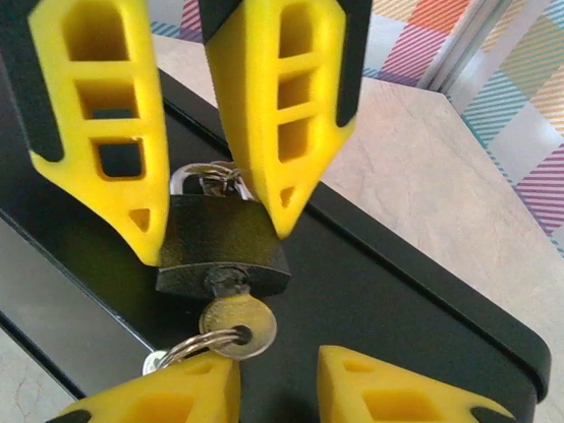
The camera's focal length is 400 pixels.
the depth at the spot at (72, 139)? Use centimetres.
Maybe 7.5 centimetres.
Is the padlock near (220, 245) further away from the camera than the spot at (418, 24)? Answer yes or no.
no
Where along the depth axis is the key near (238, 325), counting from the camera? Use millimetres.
Its depth is about 88 millimetres.
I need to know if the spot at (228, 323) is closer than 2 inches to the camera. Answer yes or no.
no
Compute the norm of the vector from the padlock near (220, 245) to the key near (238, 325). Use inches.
Best guess: 0.7 inches.
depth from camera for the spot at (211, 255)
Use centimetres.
Roughly 9.0 centimetres.
